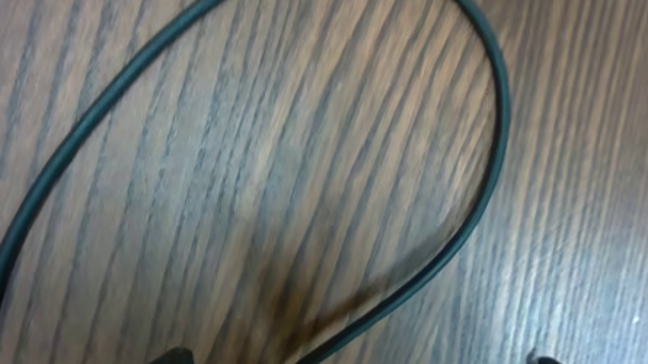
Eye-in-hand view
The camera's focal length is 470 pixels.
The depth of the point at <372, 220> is 151 millimeters.
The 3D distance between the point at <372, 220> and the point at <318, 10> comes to 69 millimeters.
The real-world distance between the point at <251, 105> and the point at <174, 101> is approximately 23 millimeters.
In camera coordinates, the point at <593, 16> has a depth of 162 millimeters.
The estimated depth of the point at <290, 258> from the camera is 148 millimeters.
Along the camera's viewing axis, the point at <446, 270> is 151 millimeters out.
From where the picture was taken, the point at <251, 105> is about 152 millimeters away.
